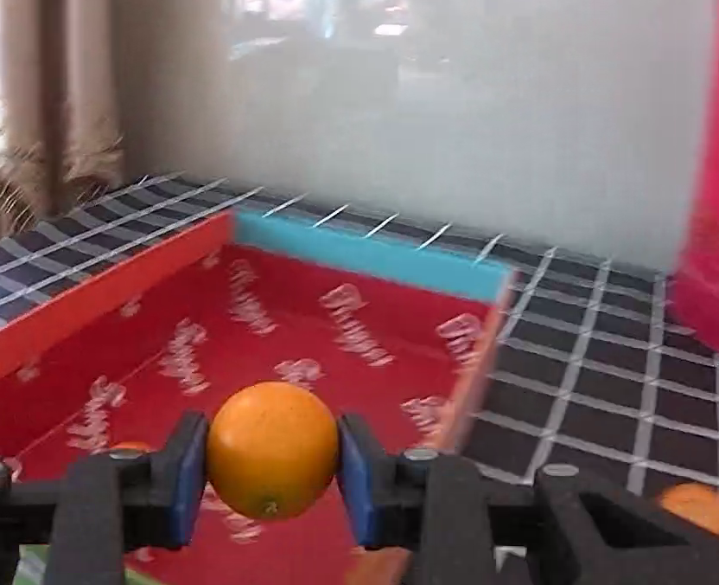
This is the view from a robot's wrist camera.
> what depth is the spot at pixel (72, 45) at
Roughly 22.1 inches
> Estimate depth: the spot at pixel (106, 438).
Roughly 10.1 inches
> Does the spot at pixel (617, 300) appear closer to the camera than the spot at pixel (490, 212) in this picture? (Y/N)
Y
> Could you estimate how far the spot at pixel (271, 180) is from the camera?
Roughly 24.8 inches
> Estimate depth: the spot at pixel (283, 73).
Roughly 23.1 inches
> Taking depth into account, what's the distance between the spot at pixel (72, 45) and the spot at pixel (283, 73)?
Roughly 8.5 inches
